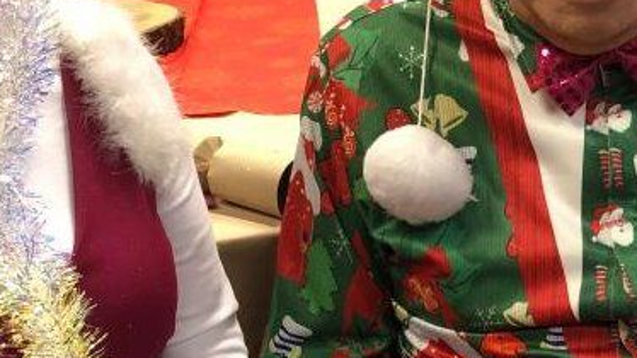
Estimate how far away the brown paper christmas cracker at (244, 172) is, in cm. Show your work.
Opposite edges: (195, 150), (289, 169)
Physical span ≈ 11.8 cm
Apparent span = √((289 − 195)² + (169 − 150)²) = 96 px
Focal length ≈ 1230 px
Distance = focal length × physical span ÷ apparent span = 1230 × 11.8 ÷ 96 = 151.2 cm
